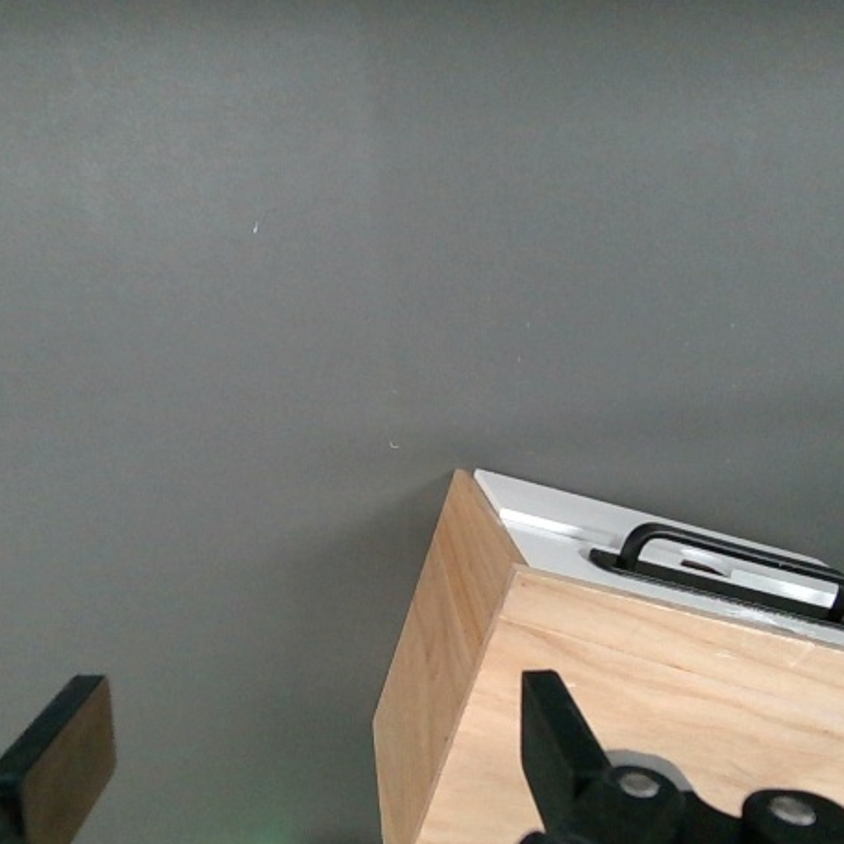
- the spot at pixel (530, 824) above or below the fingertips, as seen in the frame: below
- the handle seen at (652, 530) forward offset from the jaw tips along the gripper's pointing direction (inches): 11.5
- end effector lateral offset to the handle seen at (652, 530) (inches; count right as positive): 7.6
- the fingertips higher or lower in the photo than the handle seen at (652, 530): lower
